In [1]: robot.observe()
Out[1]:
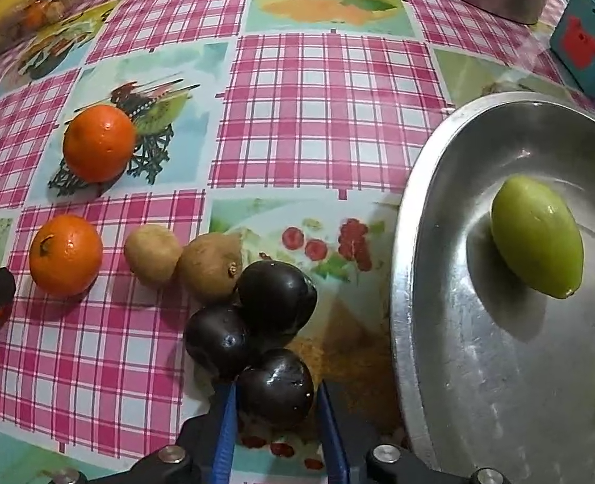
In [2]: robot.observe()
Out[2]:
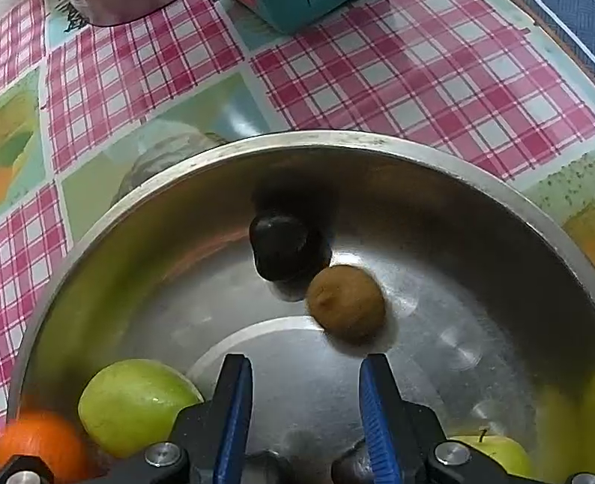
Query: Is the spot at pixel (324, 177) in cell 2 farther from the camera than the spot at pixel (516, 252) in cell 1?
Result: yep
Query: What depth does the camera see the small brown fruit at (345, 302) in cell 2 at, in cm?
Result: 15.3
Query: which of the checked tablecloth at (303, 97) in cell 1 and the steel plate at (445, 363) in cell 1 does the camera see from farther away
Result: checked tablecloth
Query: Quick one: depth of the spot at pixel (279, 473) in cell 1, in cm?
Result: 10.9
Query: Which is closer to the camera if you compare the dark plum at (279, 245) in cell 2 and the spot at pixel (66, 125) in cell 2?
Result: dark plum at (279, 245) in cell 2
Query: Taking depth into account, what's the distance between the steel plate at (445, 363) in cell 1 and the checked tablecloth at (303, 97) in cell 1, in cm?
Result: 14.5
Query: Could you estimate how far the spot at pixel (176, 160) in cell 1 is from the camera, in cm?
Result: 16.3
